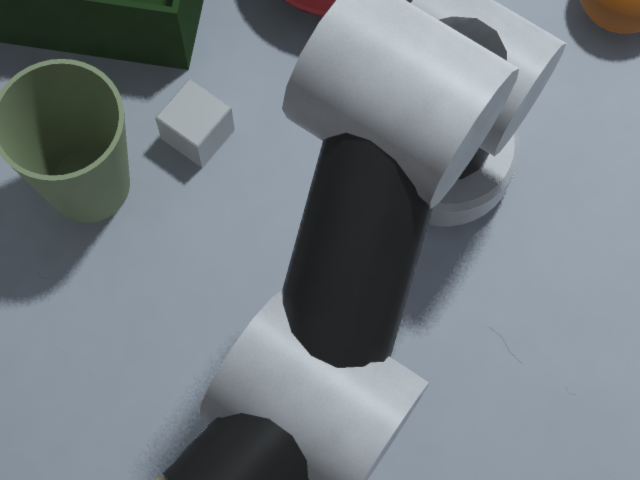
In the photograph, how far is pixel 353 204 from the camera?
1.571 feet

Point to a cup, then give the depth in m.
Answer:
[67, 137], 0.731 m

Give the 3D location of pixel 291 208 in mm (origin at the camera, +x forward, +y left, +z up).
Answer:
(742, 19, 21)

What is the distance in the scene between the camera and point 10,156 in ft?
2.147

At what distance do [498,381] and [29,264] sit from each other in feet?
1.005

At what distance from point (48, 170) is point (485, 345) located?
302 mm

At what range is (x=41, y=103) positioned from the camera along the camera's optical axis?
68.8cm

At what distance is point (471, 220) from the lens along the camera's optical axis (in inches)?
28.91

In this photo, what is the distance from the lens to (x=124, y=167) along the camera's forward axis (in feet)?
2.281

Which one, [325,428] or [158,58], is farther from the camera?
[158,58]

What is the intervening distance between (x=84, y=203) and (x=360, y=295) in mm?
267

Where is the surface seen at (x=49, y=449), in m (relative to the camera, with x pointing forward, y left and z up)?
(0.689, 0.164, -0.127)

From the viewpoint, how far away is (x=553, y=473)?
2.258ft

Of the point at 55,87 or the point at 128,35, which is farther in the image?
the point at 128,35

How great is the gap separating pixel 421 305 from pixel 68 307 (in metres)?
0.224

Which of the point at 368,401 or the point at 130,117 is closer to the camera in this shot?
the point at 368,401

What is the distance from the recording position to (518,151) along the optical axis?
2.370ft

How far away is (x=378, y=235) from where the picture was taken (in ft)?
1.574
